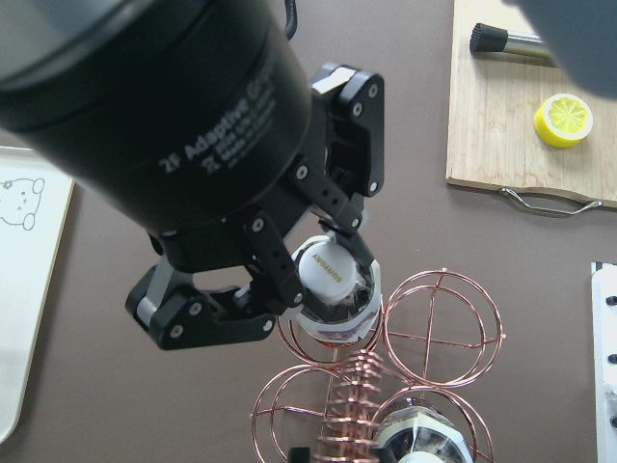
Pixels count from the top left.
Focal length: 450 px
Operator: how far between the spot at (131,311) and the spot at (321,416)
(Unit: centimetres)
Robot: The distance separating the spot at (131,311) and the spot at (321,416) is roughly 30.6 centimetres.
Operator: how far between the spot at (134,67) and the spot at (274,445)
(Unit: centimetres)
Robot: The distance separating the spot at (134,67) and the spot at (274,445) is roughly 41.0 centimetres.
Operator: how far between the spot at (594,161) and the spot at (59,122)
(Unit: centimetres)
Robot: The distance separating the spot at (594,161) and the spot at (59,122) is roughly 56.2 centimetres.
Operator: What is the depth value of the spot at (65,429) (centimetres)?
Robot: The estimated depth of the spot at (65,429) from the camera is 42.7 centimetres.
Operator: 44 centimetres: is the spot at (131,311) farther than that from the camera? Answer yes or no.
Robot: no
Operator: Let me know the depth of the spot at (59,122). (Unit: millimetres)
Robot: The spot at (59,122) lies at roughly 101 millimetres from the camera.
